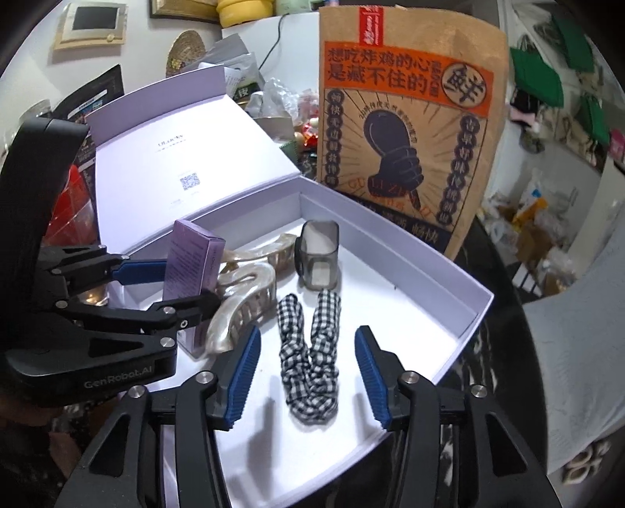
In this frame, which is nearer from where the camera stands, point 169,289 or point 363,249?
point 169,289

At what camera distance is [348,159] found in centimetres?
20.3

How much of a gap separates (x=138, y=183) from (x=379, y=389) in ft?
0.91

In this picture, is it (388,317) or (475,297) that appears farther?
(388,317)

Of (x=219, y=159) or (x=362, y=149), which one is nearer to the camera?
(x=362, y=149)

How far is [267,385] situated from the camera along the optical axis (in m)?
0.15

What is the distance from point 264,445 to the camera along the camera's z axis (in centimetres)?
11.9

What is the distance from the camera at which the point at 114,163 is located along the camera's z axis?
0.676 feet

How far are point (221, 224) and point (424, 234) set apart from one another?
0.19 m

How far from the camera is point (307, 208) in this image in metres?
0.26

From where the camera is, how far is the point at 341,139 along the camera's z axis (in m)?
0.19

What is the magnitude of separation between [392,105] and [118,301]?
0.907 feet

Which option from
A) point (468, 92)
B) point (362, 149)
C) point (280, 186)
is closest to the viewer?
point (468, 92)

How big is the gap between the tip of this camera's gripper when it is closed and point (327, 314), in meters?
0.04

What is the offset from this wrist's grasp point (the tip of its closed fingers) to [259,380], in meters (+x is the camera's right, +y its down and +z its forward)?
(-0.034, 0.042, 0.023)

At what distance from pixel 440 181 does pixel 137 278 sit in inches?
9.64

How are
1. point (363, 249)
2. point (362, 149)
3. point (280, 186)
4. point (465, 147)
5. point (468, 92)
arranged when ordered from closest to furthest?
1. point (468, 92)
2. point (465, 147)
3. point (362, 149)
4. point (363, 249)
5. point (280, 186)

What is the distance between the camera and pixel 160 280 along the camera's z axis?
0.546 ft

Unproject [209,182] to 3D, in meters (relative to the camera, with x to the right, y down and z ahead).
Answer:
(-0.099, -0.085, 0.219)

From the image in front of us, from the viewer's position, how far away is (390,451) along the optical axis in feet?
0.37

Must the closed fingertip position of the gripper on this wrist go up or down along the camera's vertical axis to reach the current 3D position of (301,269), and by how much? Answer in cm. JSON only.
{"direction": "up", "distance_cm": 3.5}

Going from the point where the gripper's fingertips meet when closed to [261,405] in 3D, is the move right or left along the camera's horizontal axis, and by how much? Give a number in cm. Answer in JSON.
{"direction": "left", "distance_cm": 3.2}

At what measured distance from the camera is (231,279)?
171 mm

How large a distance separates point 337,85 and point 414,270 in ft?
0.55

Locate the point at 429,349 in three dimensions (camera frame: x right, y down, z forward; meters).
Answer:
(0.092, 0.063, 0.157)

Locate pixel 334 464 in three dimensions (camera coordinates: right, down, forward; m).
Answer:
(0.016, 0.120, 0.108)

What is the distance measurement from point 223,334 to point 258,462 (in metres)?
0.09
